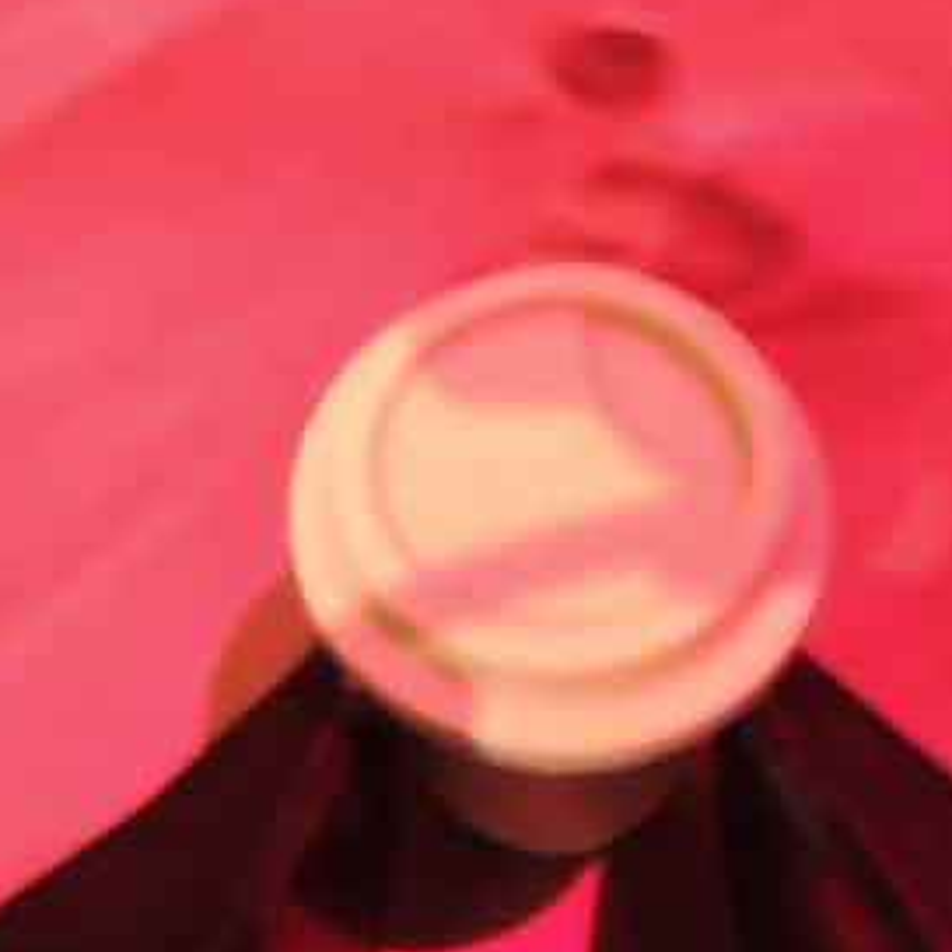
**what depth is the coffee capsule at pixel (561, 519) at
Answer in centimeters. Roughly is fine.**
10 cm

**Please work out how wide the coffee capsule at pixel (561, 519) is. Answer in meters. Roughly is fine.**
0.03 m

